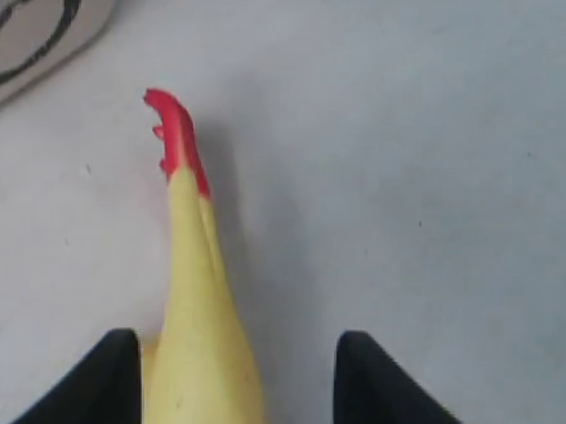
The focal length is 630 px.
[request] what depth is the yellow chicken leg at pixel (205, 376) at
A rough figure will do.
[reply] about 8 in
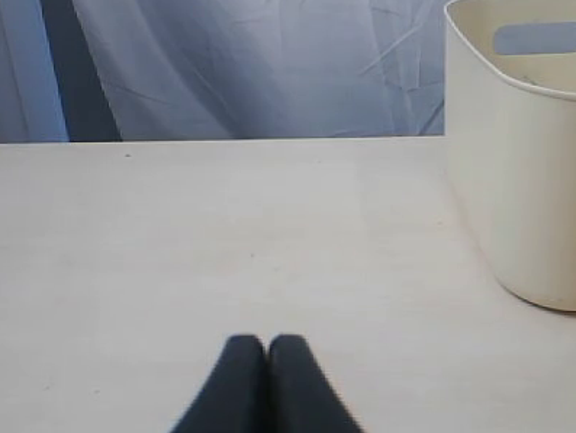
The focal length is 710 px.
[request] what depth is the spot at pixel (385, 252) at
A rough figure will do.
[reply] about 20 in
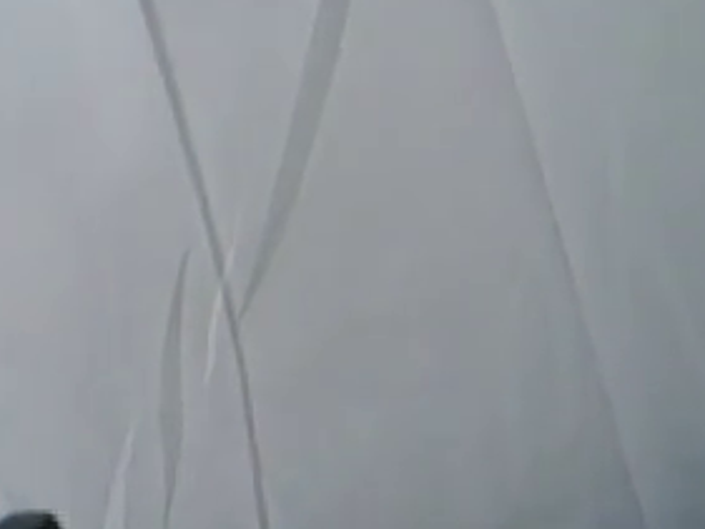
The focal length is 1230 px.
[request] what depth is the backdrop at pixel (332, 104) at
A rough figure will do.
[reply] about 19 in
